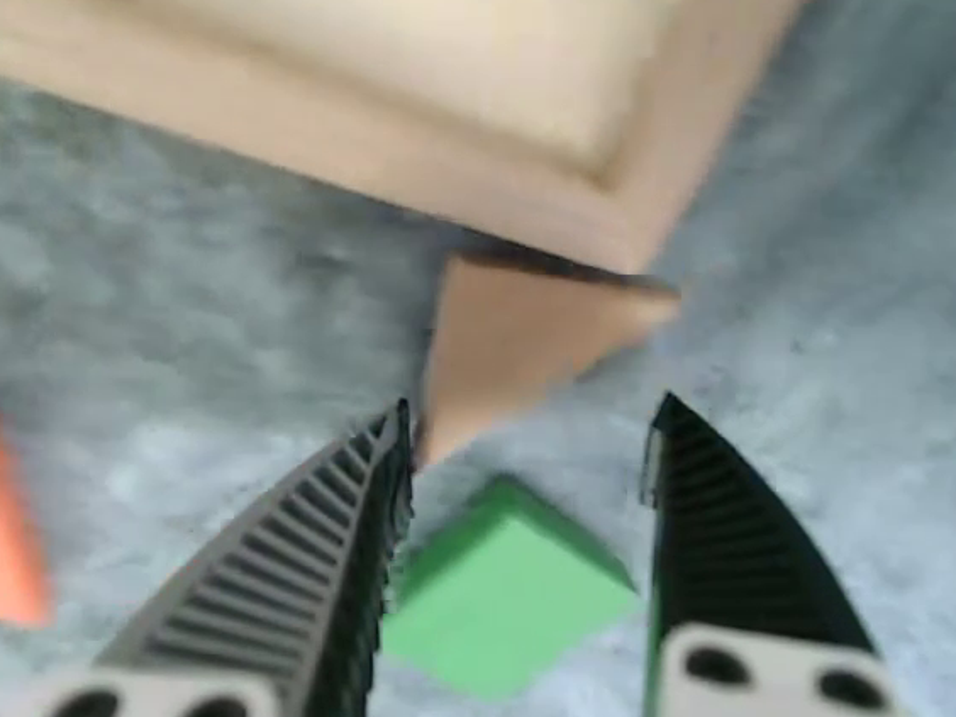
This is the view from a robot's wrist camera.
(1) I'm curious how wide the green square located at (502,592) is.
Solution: 3.9cm
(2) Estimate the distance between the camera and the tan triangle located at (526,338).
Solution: 11.8cm
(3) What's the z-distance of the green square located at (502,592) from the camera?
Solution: 13.6cm
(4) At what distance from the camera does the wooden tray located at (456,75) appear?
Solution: 10.5cm
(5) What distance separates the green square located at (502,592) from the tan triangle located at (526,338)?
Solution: 4.9cm
